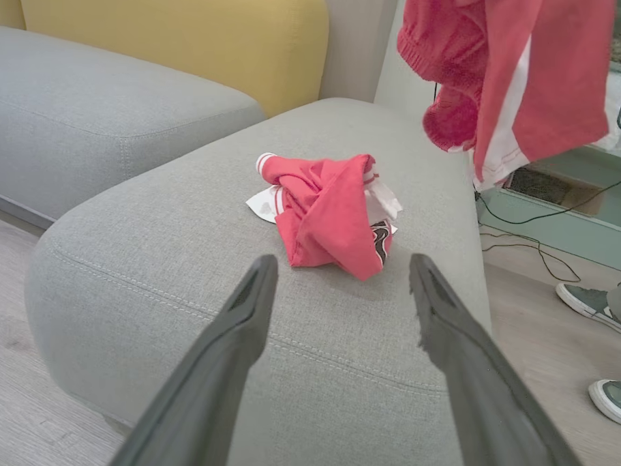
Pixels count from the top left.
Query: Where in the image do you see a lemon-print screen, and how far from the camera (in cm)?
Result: No lemon-print screen in view, so I can't say.
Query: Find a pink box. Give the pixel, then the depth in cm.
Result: No pink box in view, so I can't say.
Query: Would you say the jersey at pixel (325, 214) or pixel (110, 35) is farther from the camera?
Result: Of the jersey at pixel (325, 214) and pixel (110, 35), the more distant from the viewpoint is pixel (110, 35).
